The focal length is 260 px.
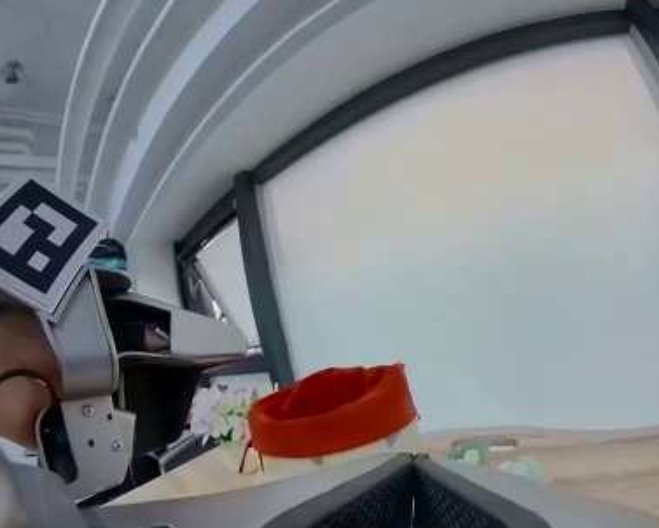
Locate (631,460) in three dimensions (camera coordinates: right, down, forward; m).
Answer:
(0.357, 0.235, 0.119)

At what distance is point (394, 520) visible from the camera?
0.069m

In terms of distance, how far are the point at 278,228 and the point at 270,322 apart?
0.421 m

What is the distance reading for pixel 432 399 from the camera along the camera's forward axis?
74.2 centimetres

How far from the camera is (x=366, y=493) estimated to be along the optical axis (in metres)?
0.064

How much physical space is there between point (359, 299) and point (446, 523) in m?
0.900

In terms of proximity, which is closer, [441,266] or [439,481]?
[439,481]

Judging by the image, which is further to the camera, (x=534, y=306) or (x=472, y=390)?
(x=472, y=390)

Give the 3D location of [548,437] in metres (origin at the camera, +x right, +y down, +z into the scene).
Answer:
(0.330, 0.271, 0.255)

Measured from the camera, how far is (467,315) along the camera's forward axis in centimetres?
68.8

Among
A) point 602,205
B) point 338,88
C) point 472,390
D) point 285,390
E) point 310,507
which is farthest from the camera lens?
point 338,88

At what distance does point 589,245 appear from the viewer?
0.473 metres

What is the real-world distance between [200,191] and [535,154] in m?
1.456

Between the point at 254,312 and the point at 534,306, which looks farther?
the point at 254,312

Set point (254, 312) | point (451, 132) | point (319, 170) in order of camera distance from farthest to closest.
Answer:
point (254, 312), point (319, 170), point (451, 132)

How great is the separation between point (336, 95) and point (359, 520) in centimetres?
112.0

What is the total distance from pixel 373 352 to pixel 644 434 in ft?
2.688

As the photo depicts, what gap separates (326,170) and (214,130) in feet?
1.493

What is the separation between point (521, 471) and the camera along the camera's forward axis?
0.144 meters

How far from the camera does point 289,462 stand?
0.192 m

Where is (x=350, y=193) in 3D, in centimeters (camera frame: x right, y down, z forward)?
(7.1, -26.4, 100.2)

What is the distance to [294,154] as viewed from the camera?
117.2cm

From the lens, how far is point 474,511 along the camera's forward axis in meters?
0.045
